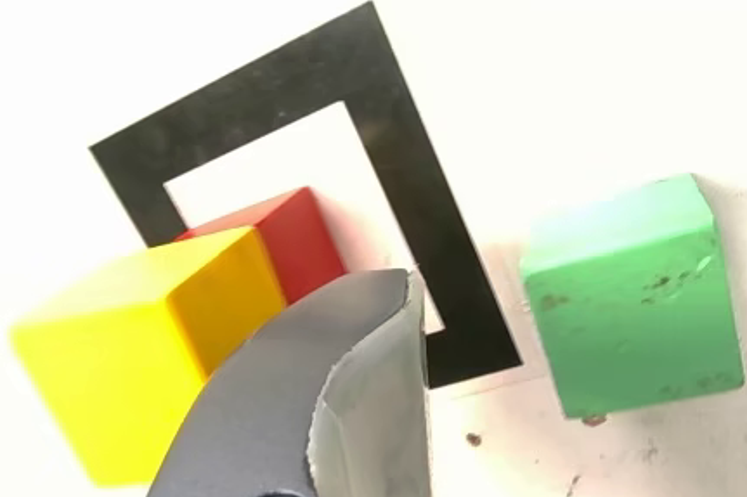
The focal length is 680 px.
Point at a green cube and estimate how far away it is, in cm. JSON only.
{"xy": [624, 274], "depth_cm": 14.1}
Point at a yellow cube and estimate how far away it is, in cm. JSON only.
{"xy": [120, 352], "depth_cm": 12.7}
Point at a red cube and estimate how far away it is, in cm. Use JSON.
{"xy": [290, 222], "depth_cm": 17.5}
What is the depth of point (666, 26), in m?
0.153
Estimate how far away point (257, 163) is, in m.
0.190
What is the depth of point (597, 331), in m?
0.148
